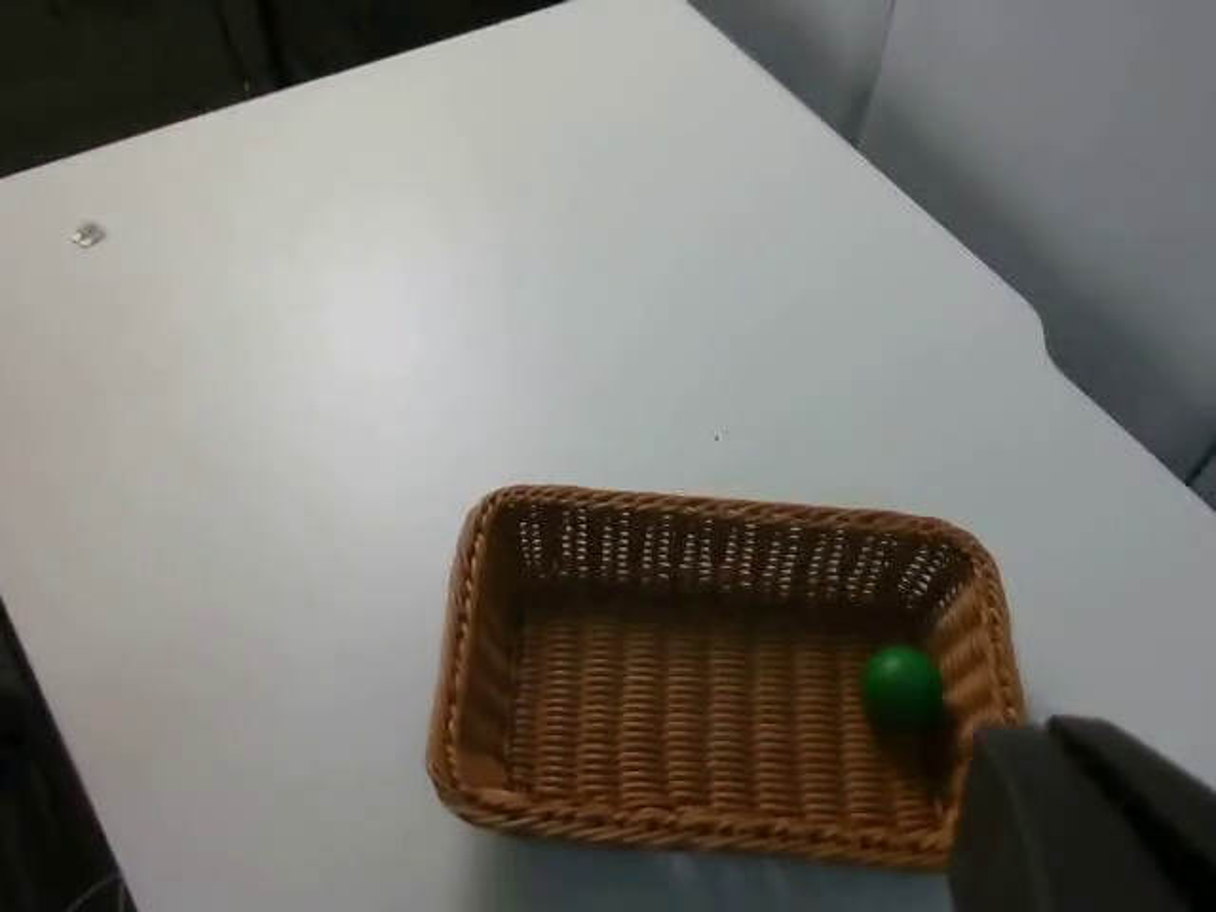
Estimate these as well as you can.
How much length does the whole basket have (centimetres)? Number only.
29.1

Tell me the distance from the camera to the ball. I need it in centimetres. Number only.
62.2

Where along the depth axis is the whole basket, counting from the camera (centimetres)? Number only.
55.0

